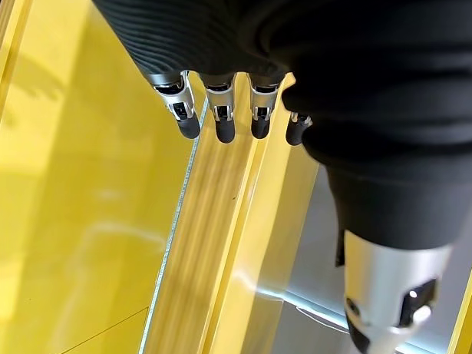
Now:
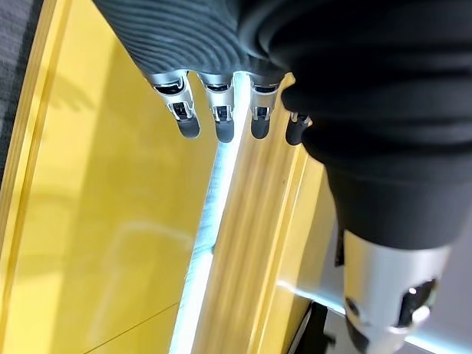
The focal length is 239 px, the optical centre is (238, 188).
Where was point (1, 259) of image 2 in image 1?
out of view
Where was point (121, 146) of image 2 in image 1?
[90, 140]
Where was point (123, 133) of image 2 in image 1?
[92, 127]
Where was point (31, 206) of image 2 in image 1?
out of view
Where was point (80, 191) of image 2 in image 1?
[43, 187]
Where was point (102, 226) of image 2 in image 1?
[66, 226]
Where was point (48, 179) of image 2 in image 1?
[6, 173]
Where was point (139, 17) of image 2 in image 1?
on the gripper
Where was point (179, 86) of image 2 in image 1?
on the gripper
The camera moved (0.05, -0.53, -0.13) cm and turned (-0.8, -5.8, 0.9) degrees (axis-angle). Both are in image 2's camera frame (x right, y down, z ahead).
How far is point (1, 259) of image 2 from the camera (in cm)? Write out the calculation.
Same point in image 1: out of view, so can't triangulate
Estimated depth ≈ 22.6 cm
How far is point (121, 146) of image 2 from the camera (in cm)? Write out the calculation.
Same point in image 1: (90, 140)
Lens distortion: small
Corrected for the turn = (90, 140) rotated by (0.8, 5.8, -0.9) degrees = (121, 141)
Parallax in y = 141 - 146 = -5 px, too small to triangulate
Estimated depth ≈ 32.5 cm
